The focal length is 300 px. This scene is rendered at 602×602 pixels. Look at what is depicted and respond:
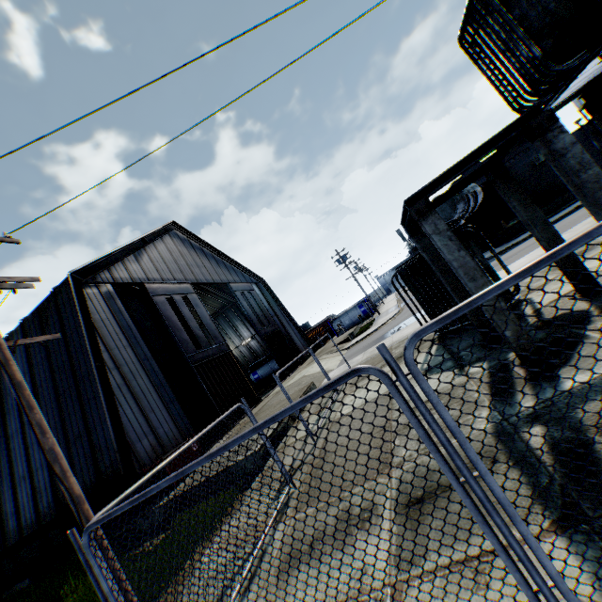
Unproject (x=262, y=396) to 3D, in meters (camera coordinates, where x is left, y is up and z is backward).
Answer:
(3.16, -7.93, -25.00)

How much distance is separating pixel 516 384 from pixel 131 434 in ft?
46.5

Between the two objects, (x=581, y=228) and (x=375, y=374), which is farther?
(x=581, y=228)

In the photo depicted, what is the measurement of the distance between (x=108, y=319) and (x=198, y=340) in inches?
227

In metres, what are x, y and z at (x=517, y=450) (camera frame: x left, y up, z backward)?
(-2.65, -1.83, -3.69)

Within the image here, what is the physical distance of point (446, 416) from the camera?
2002 millimetres

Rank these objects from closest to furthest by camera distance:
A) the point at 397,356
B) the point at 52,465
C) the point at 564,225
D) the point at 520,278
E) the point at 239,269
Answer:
the point at 520,278
the point at 52,465
the point at 397,356
the point at 564,225
the point at 239,269

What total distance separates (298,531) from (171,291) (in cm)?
1867

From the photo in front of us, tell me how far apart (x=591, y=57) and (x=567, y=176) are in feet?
6.72

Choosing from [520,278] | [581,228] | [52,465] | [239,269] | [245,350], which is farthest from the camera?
[245,350]

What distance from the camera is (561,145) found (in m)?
4.72

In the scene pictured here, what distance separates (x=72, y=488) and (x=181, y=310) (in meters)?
15.8

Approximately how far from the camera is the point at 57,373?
1402cm

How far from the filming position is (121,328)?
619 inches

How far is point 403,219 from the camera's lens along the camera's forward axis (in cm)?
718

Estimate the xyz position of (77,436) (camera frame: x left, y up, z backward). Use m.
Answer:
(9.56, -5.82, -12.88)

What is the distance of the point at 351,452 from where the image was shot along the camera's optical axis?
6.41 metres

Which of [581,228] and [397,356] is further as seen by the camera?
[581,228]

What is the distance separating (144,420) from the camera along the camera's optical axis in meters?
13.8

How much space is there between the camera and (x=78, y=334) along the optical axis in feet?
45.2

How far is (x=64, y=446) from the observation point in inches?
518

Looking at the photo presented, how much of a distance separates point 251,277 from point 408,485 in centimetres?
3173

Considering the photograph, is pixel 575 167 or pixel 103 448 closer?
pixel 575 167
